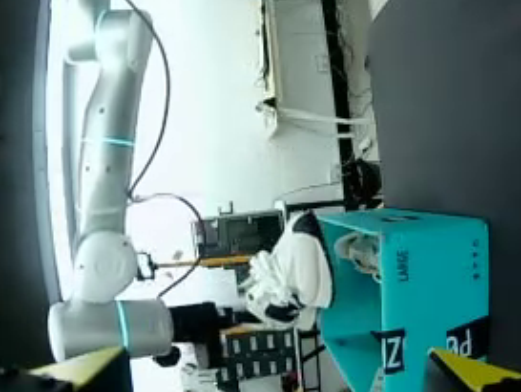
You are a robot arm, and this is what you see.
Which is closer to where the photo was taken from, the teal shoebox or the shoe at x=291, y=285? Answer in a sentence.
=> I'd say the teal shoebox.
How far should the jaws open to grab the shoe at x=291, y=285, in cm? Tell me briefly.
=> 11.2 centimeters
